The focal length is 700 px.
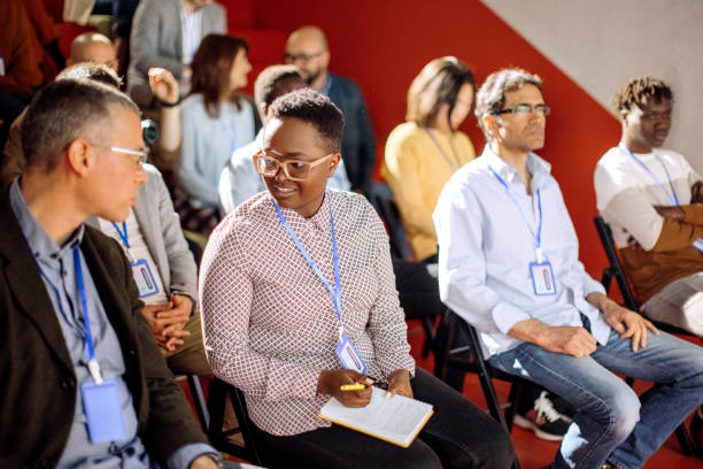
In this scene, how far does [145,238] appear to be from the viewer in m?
2.60

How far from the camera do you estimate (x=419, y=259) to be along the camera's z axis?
3.76 meters

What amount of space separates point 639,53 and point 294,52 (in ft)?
6.63

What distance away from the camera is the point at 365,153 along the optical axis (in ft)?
15.0

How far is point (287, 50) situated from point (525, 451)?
277cm

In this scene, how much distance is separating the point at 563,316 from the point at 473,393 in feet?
3.36

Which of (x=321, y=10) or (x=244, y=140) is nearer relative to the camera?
(x=244, y=140)

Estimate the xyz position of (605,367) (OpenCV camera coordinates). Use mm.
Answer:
(958, 499, 2621)

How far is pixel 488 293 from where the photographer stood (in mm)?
2477

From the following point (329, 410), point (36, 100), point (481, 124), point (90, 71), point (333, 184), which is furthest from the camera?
point (333, 184)

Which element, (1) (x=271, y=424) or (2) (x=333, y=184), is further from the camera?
(2) (x=333, y=184)

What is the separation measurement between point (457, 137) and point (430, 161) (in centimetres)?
35

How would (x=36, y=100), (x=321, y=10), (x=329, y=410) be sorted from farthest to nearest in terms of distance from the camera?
(x=321, y=10)
(x=329, y=410)
(x=36, y=100)

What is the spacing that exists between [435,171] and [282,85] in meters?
1.03

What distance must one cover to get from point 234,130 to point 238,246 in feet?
7.11

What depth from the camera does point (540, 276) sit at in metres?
2.61

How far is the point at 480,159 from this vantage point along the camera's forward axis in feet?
9.13

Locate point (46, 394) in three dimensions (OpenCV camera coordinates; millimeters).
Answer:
(-608, 320, 1389)

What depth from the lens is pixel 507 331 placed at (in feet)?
7.95

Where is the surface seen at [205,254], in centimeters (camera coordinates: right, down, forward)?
(-42, 6, 202)

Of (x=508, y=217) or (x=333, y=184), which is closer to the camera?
(x=508, y=217)

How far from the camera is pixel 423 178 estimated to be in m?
3.82

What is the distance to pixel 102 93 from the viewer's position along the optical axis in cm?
149
